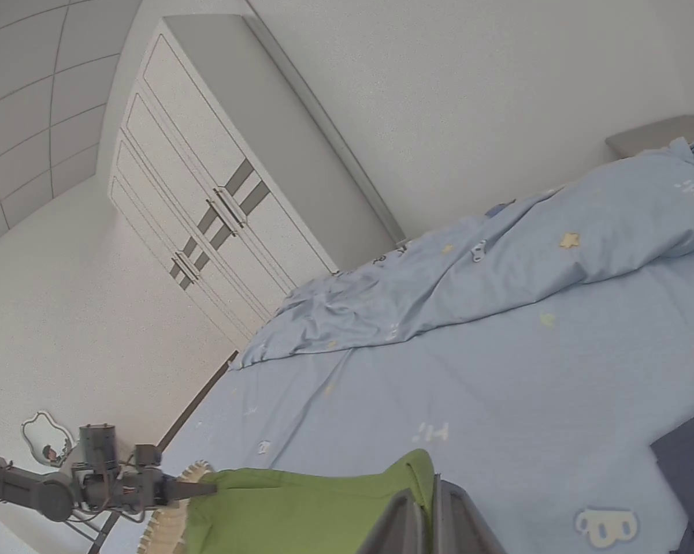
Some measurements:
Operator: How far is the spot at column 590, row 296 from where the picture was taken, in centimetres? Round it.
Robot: Close to 33 centimetres.
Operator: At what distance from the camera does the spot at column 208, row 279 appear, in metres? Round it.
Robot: Around 2.02 metres.
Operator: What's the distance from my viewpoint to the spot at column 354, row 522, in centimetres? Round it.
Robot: Approximately 21 centimetres.
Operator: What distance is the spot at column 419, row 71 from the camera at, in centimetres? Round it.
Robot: Estimated at 122 centimetres.
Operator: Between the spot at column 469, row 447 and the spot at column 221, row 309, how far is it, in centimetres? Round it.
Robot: It comes to 217 centimetres.
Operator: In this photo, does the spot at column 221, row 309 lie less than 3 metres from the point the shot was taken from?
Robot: Yep
